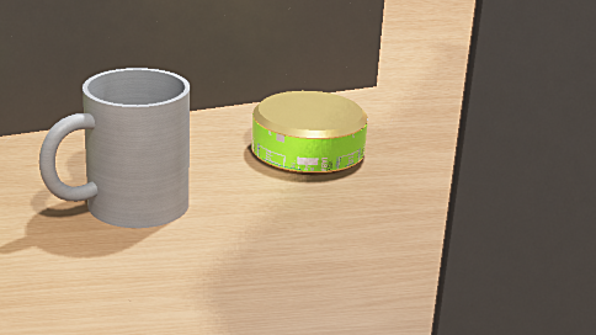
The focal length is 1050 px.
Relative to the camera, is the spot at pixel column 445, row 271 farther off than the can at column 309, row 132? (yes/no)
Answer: No.
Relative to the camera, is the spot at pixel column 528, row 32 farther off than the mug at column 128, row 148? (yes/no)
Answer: No.
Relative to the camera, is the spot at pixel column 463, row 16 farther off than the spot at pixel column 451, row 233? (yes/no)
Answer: Yes.
